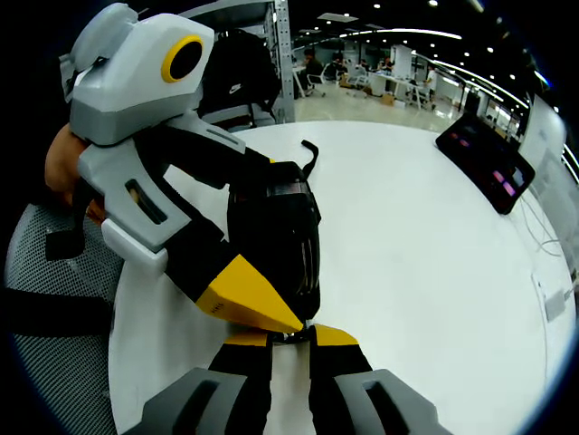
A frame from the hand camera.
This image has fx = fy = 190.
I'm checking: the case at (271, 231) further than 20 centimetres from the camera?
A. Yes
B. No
B.
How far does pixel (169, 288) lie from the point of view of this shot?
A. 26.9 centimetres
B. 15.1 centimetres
B.
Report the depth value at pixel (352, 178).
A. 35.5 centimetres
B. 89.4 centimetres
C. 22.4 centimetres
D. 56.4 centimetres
C.
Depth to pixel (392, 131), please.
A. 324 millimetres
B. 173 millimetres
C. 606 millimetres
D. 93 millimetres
A.
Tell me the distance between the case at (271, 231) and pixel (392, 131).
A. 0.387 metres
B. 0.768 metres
A.
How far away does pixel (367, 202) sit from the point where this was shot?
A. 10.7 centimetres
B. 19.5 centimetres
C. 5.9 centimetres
B.
